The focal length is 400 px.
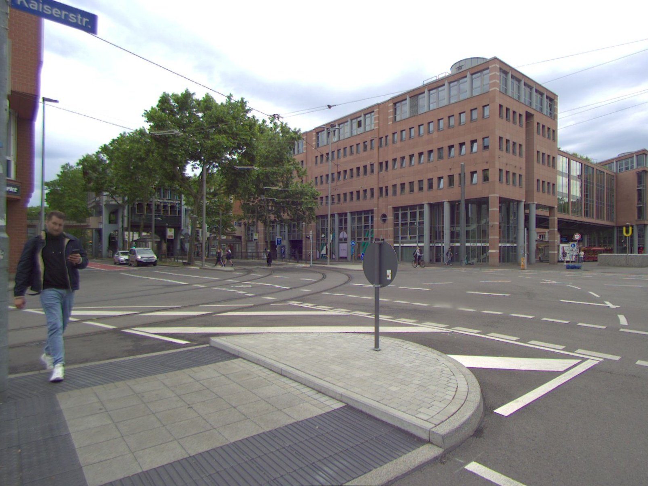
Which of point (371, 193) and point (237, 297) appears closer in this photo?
point (237, 297)

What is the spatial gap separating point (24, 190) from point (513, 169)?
41137 millimetres

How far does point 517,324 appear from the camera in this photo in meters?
7.32

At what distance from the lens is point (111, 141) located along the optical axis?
50.8 meters

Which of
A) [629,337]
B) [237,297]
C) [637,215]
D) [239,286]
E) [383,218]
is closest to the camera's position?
[629,337]

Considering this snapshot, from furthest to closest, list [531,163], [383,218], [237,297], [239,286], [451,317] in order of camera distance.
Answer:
[383,218] > [531,163] > [239,286] > [237,297] > [451,317]

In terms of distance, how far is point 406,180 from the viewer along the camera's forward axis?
48009 millimetres

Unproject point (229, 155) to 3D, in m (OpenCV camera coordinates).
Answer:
(-9.67, -8.70, 41.80)

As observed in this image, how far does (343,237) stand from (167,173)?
25.5 meters

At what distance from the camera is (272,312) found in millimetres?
8794

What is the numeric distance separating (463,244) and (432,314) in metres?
41.5

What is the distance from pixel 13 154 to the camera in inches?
764

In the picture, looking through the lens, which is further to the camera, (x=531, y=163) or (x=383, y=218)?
(x=383, y=218)

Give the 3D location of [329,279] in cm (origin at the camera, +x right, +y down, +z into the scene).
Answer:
(26, 161, 1833)

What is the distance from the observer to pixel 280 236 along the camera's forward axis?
71.3 m

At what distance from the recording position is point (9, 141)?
18595 millimetres

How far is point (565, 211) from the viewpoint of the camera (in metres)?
63.4

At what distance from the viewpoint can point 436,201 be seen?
47.3m

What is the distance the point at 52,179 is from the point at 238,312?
8884 cm

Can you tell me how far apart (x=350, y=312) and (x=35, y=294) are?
564cm

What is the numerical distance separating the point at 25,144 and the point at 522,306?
2231 cm

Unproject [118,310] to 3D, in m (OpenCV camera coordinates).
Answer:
(-4.60, 1.47, 9.24)

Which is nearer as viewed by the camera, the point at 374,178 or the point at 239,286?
the point at 239,286
